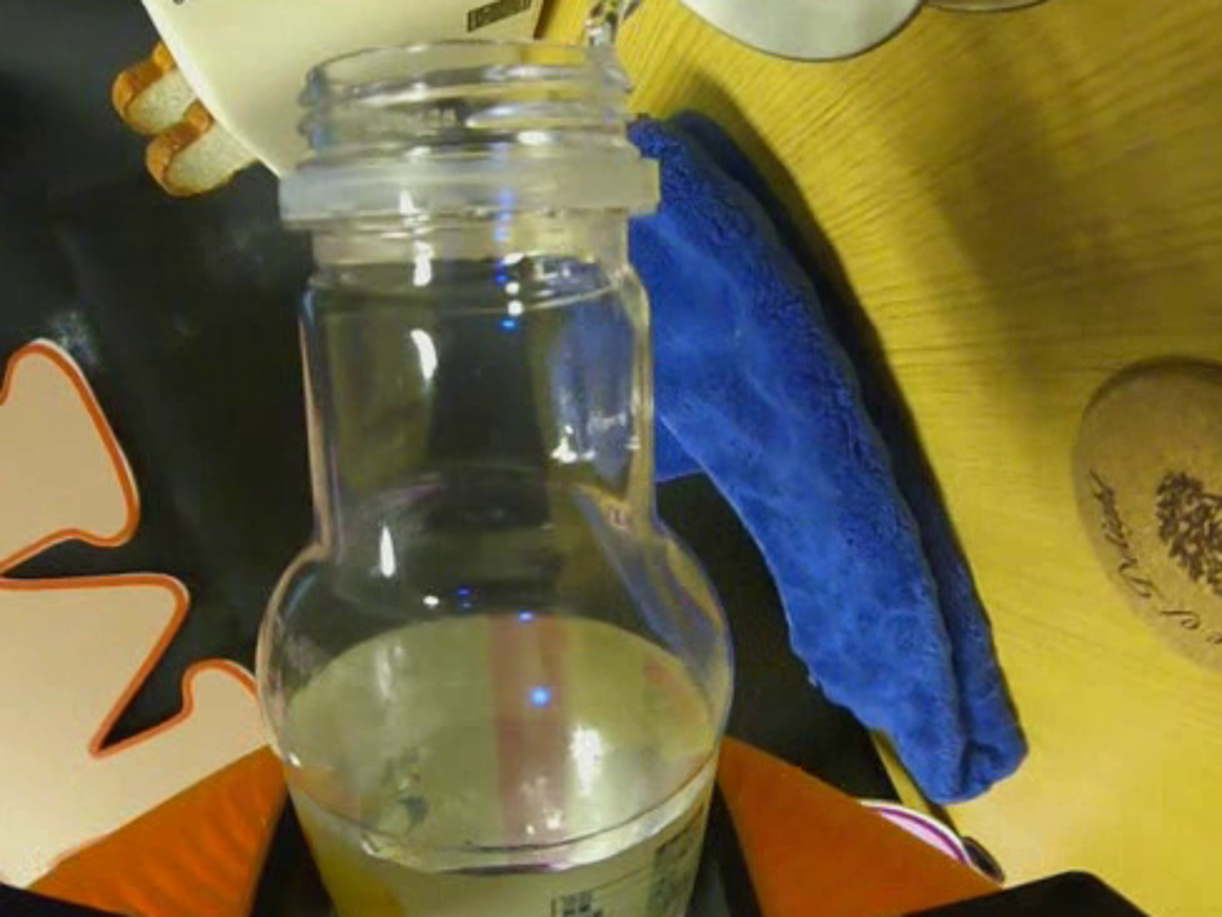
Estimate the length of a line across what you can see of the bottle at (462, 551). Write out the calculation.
Real size ≈ 4.6 cm
Endpoints: (304, 551), (687, 551)
Size in pixels = 687 - 304 = 383 px
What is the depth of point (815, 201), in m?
0.221
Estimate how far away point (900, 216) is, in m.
0.190
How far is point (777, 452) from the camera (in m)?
0.270
